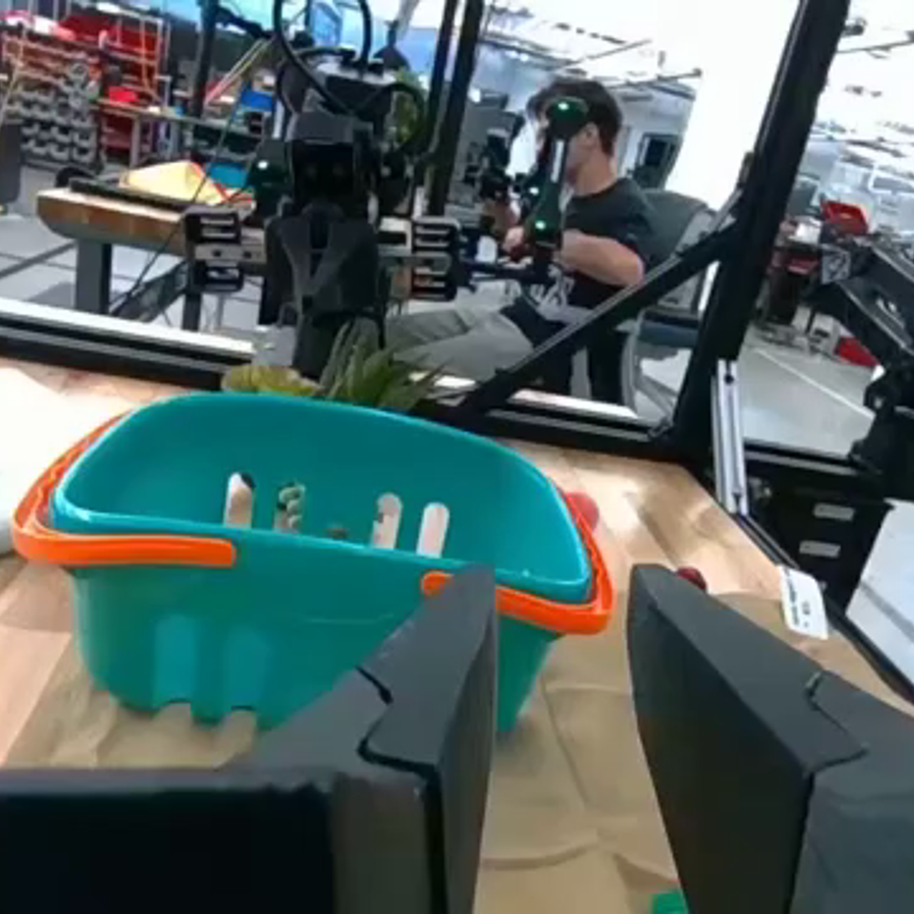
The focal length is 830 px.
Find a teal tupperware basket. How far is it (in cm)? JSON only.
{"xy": [232, 613], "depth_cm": 30.2}
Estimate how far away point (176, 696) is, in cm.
32.9
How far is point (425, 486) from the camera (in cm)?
44.8
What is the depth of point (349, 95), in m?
0.566
